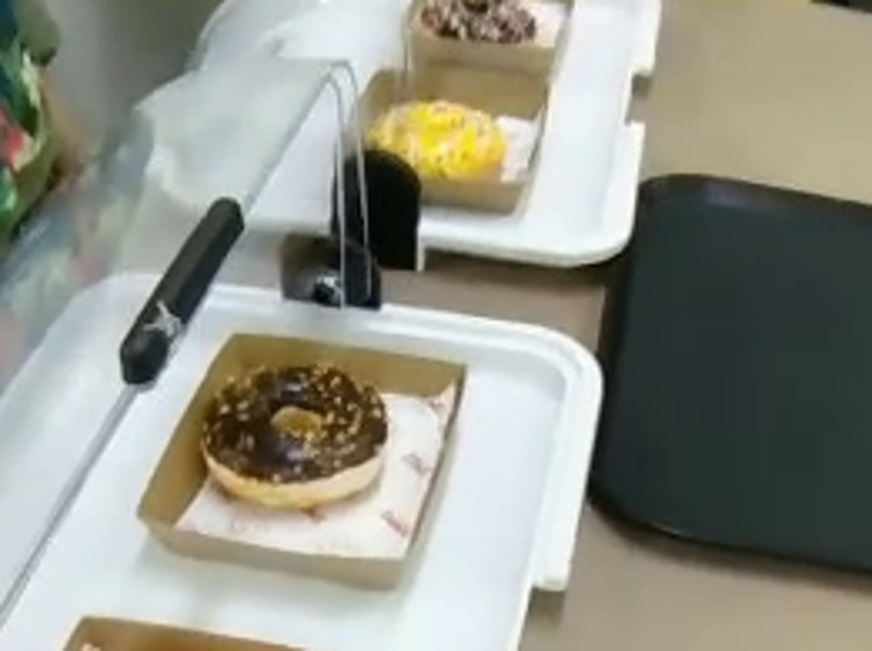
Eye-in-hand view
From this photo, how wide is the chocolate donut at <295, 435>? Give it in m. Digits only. 0.090
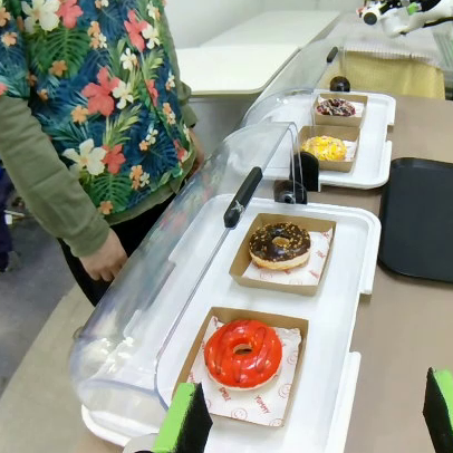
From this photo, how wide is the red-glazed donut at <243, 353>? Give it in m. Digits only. 0.091
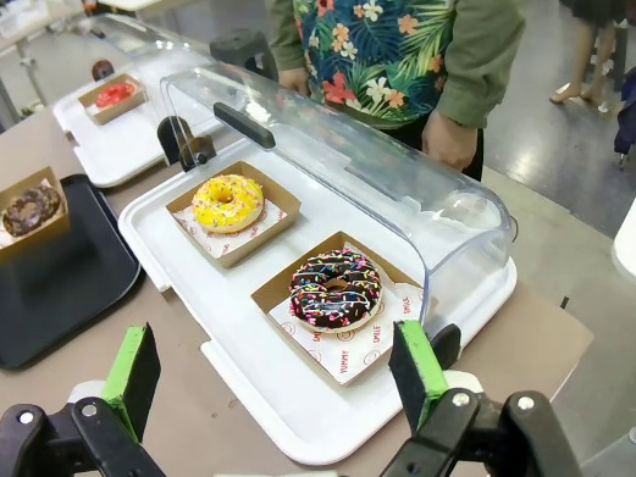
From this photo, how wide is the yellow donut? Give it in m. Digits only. 0.094
